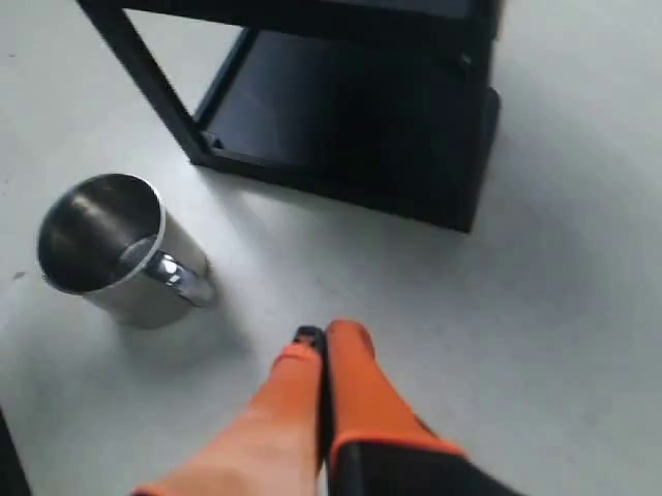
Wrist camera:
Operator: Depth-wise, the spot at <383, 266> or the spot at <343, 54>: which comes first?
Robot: the spot at <383, 266>
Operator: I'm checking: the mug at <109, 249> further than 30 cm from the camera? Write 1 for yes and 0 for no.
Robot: 1
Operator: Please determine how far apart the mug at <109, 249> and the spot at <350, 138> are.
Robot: 19.7 cm
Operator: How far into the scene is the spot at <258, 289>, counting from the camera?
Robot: 36.2 cm
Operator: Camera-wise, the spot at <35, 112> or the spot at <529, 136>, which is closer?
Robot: the spot at <529, 136>
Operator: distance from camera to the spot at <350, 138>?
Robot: 38.7 cm
